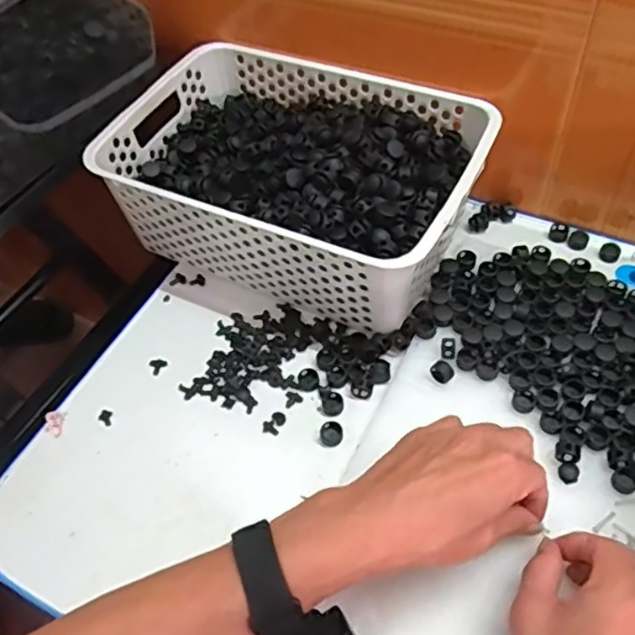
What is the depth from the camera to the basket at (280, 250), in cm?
58.4
